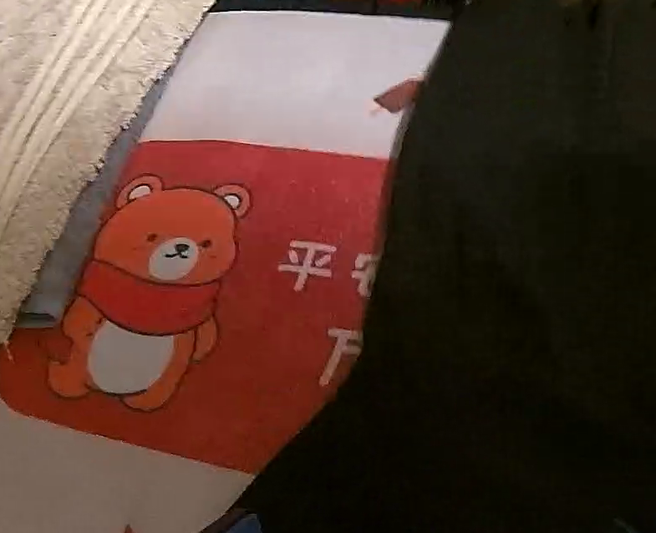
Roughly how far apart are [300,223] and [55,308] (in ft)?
0.416

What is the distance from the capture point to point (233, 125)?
1.160 ft

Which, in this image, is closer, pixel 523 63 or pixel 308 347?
pixel 308 347

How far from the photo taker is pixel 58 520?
0.756 ft

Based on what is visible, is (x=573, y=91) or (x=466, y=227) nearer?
(x=466, y=227)

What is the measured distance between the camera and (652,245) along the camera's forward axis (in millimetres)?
256

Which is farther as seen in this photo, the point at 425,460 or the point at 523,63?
the point at 523,63

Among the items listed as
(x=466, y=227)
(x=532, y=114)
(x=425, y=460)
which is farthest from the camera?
(x=532, y=114)

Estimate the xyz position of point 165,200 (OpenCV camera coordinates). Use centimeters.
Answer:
(-8.7, -3.7, 32.5)

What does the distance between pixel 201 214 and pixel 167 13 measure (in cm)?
15.7

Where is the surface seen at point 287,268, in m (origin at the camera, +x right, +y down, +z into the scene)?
(-0.019, 0.001, 0.288)

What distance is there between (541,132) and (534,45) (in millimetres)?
85

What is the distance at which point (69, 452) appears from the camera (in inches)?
9.76

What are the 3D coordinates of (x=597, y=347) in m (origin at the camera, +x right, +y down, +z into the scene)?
(0.107, 0.030, 0.230)

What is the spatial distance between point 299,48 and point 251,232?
15.6 cm

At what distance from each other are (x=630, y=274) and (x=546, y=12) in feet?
0.737

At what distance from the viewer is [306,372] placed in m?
0.255

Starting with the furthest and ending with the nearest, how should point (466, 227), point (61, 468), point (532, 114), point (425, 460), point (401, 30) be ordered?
point (401, 30) → point (532, 114) → point (466, 227) → point (61, 468) → point (425, 460)

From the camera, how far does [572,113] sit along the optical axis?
31.3 centimetres

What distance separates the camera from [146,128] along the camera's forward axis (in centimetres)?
36.5

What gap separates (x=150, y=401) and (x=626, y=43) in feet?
1.127

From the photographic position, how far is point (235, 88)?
374 mm

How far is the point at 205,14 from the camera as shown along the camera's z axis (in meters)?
0.437
